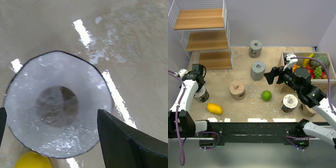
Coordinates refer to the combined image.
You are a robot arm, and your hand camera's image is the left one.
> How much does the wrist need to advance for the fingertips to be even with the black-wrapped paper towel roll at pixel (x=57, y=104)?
Looks like 1.7cm.
